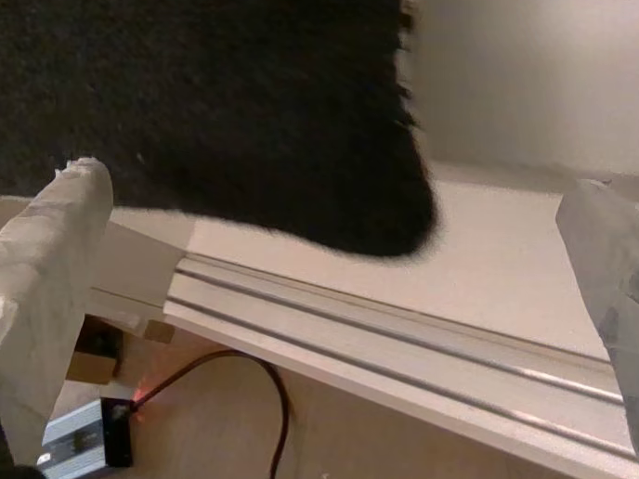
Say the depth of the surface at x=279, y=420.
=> The depth is 76.3 cm.
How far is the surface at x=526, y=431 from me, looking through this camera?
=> It's roughly 56.3 cm from the lens.
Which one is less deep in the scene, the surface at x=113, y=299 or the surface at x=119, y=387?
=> That's the surface at x=113, y=299.
